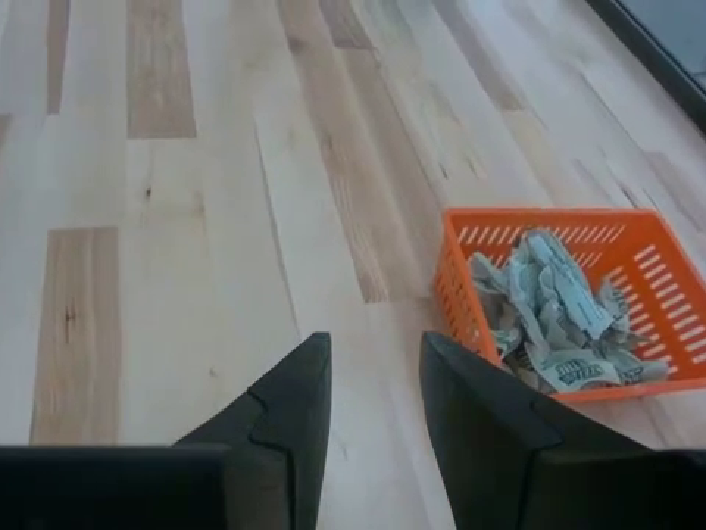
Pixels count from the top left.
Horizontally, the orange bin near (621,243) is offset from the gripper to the right.
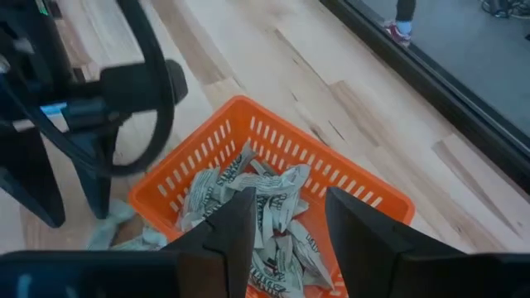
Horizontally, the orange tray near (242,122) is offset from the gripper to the left.
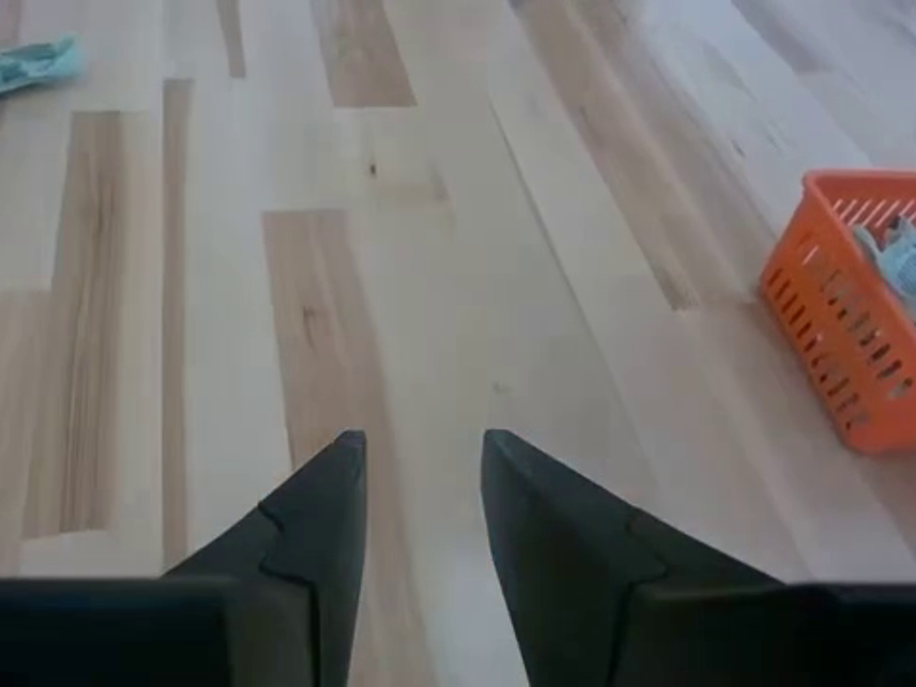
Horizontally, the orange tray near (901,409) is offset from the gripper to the right.
